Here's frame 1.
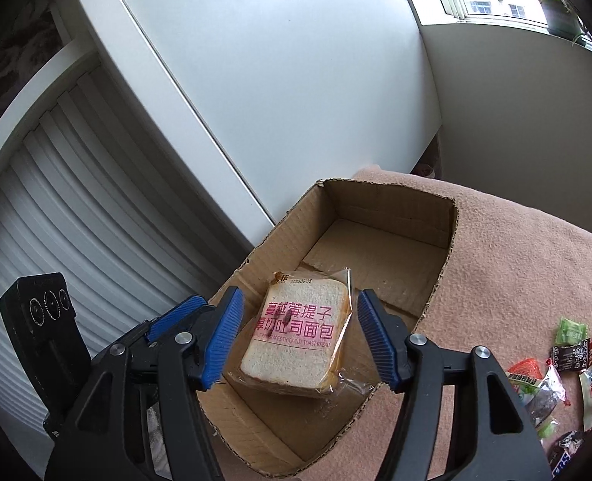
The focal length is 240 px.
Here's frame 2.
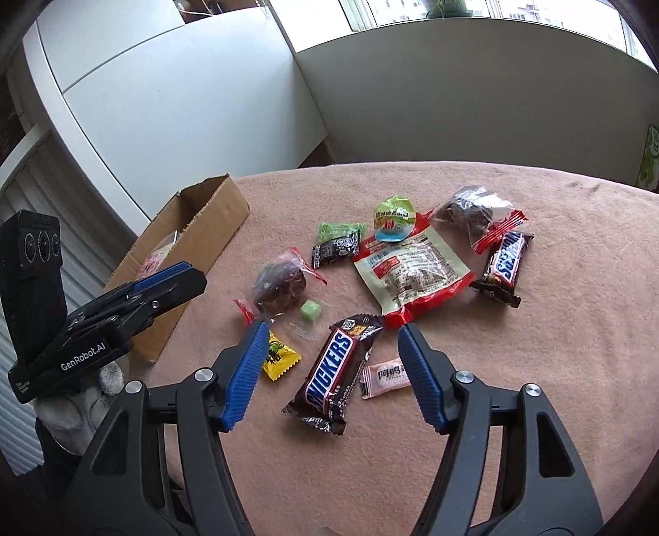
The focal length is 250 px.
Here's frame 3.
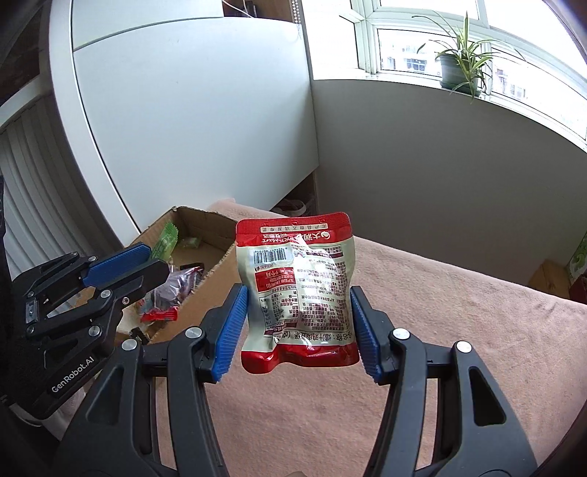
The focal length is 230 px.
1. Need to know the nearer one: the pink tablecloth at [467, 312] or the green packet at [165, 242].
the green packet
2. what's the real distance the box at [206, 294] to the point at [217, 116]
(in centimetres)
35.2 centimetres
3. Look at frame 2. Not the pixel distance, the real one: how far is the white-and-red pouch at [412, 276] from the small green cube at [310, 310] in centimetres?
8.2 centimetres
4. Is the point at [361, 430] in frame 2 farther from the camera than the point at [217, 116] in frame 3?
nope
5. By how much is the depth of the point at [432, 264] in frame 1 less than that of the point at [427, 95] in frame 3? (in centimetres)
24.5 centimetres
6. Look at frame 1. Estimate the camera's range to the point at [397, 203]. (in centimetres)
22.2 centimetres
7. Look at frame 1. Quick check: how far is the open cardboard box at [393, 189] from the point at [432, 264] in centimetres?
8.4 centimetres
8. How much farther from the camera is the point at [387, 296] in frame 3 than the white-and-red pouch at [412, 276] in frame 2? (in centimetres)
6.3 centimetres
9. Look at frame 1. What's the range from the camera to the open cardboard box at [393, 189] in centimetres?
21.3 centimetres
